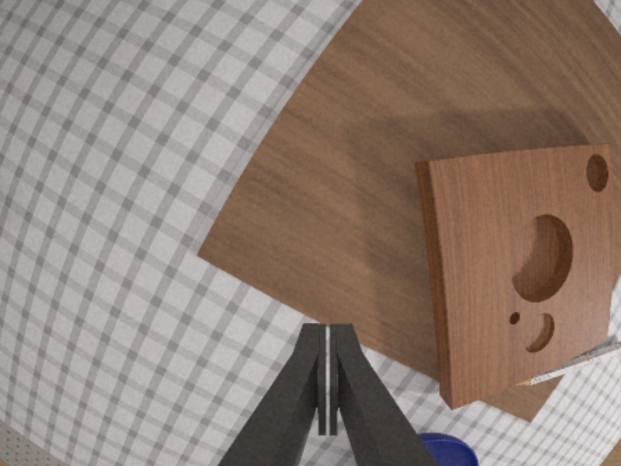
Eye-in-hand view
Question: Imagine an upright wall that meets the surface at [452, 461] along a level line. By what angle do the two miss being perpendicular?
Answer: 37°

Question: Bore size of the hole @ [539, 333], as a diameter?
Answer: 3 cm

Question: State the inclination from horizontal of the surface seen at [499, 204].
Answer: 0°

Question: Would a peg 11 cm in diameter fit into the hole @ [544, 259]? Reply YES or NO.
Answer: NO

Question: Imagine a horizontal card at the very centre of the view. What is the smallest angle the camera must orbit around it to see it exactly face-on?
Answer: 10°

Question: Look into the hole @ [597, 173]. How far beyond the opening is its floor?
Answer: 1 cm

